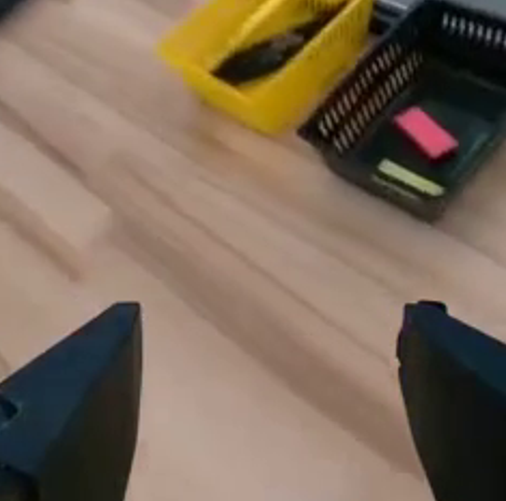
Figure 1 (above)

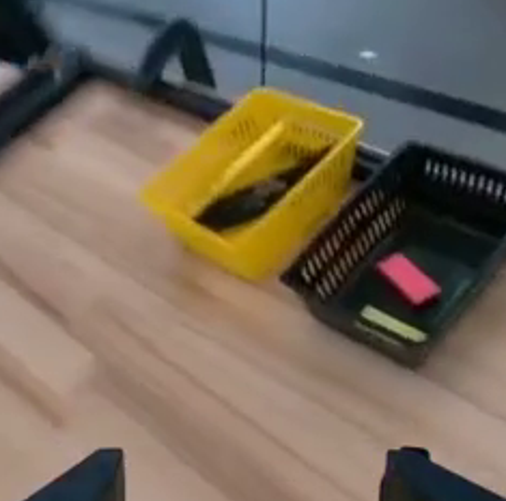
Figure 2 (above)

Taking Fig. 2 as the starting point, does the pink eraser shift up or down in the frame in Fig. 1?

up

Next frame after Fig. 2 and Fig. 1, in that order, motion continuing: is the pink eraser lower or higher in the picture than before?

higher

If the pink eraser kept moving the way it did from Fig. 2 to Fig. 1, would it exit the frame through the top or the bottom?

the top

